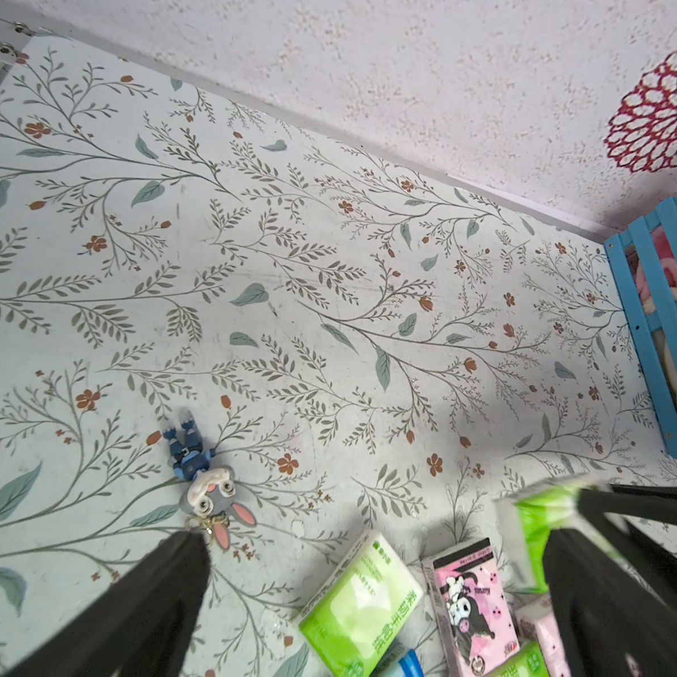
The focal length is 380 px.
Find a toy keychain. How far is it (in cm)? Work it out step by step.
Position in the image: (207, 501)
Edge pixels: (173, 425), (230, 541)
Span in the image = √((230 − 173)² + (541 − 425)²) = 129 px
Real span ≈ 8.5 cm
Depth = focal length × real span / span in the image = 380 × 8.5 / 129 = 25.0 cm
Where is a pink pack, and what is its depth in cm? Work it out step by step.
Position in the image: (474, 619)
Edge pixels: (436, 618), (506, 600)
Span in the image = √((506 − 436)² + (618 − 600)²) = 72 px
Real span ≈ 5.5 cm
Depth = focal length × real span / span in the image = 380 × 5.5 / 72 = 29.0 cm
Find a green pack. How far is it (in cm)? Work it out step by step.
Position in the image: (354, 616)
Edge pixels: (327, 580), (396, 633)
Span in the image = √((396 − 327)² + (633 − 580)²) = 87 px
Real span ≈ 5.7 cm
Depth = focal length × real span / span in the image = 380 × 5.7 / 87 = 24.9 cm
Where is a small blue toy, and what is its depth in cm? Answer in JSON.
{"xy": [192, 457], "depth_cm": 25.2}
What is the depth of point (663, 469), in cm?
44.9
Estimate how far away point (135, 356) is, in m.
0.28
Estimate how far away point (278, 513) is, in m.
0.28
